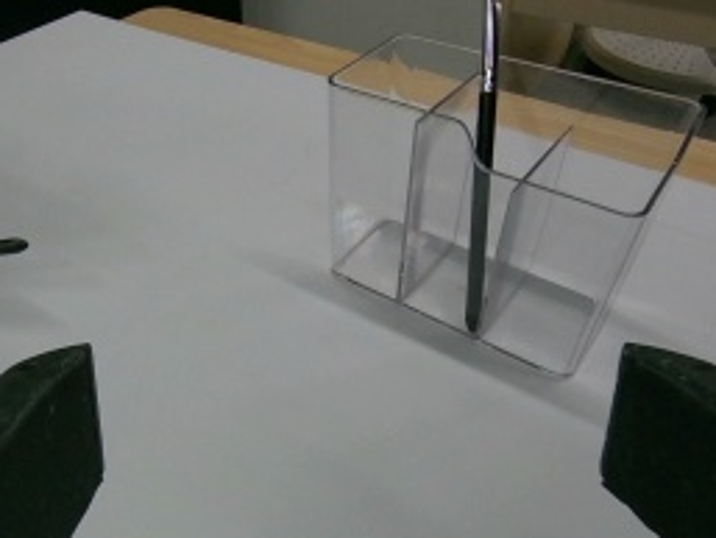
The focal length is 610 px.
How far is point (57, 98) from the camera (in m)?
0.469
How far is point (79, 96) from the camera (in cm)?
47.0
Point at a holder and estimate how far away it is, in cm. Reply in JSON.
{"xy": [592, 135], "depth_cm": 24.2}
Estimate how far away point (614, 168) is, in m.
0.243
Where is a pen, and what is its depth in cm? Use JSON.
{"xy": [488, 87], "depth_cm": 24.6}
